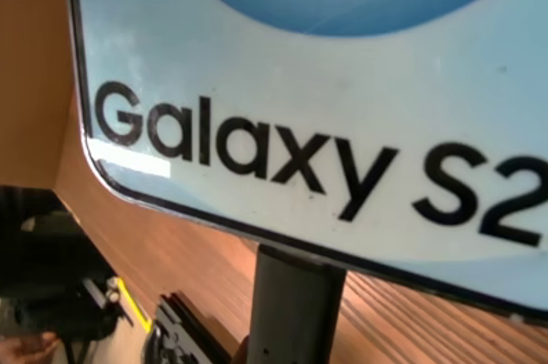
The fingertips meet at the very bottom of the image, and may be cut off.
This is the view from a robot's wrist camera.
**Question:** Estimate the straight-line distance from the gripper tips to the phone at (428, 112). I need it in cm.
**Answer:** 6.8

